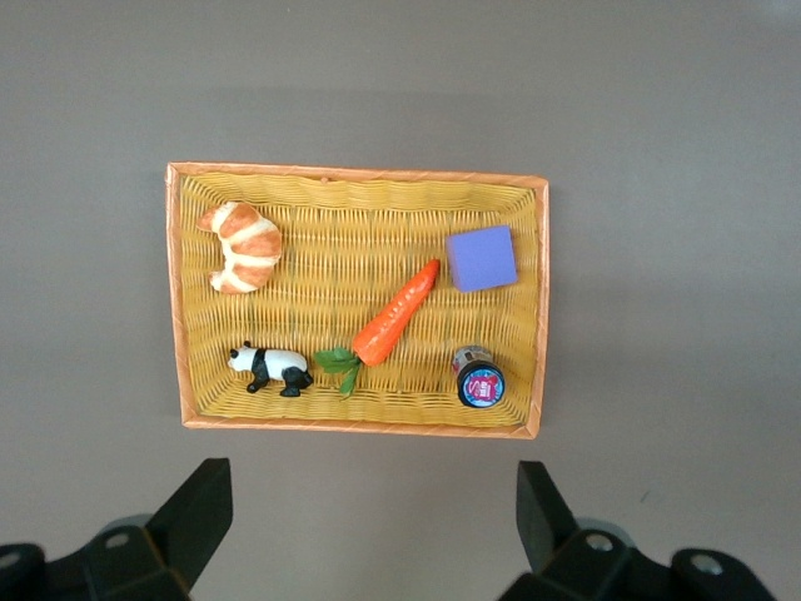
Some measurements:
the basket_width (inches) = 10.9
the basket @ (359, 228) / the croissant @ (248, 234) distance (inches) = 4.9
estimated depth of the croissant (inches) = 20.2
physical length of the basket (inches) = 15.6
